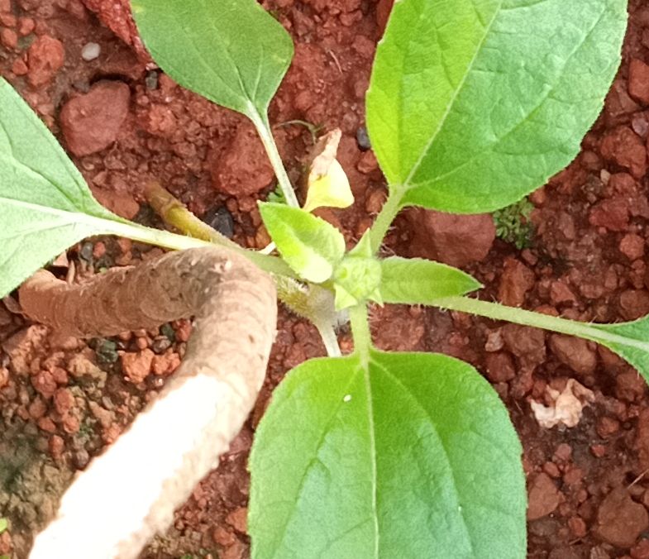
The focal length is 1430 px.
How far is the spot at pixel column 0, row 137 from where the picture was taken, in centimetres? approximately 20.9 cm
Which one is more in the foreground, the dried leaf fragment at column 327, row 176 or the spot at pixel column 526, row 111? the spot at pixel column 526, row 111
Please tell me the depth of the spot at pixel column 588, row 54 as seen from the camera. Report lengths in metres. approximately 0.208 m
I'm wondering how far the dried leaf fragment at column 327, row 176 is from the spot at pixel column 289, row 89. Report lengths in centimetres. approximately 4.3 cm
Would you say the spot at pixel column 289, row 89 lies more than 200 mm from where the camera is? yes
